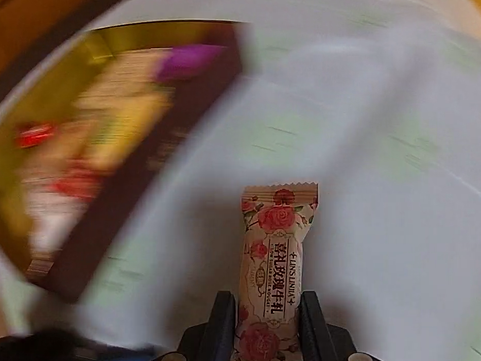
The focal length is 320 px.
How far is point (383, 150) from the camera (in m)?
0.215
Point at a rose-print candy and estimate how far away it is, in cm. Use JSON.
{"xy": [278, 227], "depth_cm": 11.9}
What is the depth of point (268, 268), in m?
0.112
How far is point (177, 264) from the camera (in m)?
0.202
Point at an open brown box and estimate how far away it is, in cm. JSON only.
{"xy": [129, 212], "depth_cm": 22.0}
